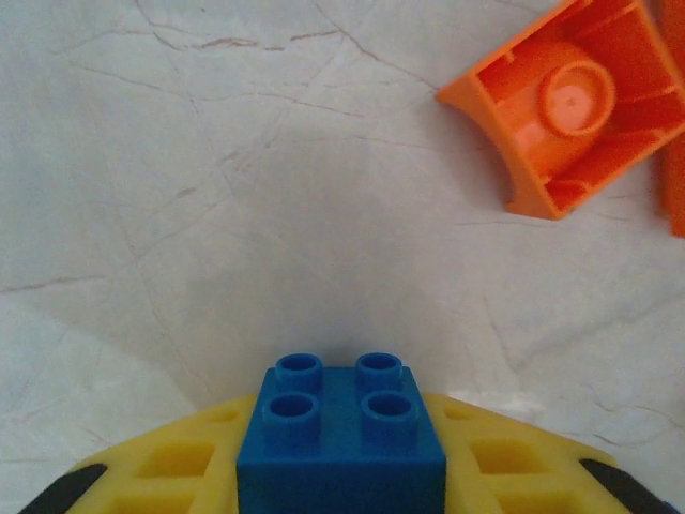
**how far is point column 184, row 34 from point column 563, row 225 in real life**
About 3.6 in

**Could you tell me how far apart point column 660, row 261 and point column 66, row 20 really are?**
About 5.5 in

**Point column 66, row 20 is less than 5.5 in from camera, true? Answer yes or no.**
Yes

